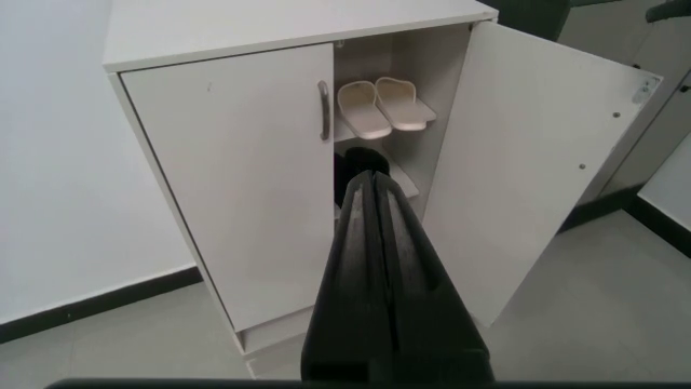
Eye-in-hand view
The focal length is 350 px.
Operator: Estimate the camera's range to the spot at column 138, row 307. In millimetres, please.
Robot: 1068 millimetres
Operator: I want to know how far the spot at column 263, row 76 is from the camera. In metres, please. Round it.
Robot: 0.46 metres
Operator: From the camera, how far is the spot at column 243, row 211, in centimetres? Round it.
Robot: 60 centimetres
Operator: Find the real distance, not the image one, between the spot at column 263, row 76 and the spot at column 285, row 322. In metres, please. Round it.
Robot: 0.78 metres
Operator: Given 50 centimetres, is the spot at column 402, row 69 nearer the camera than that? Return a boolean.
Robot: false
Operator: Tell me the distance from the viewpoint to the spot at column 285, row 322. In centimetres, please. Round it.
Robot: 104 centimetres
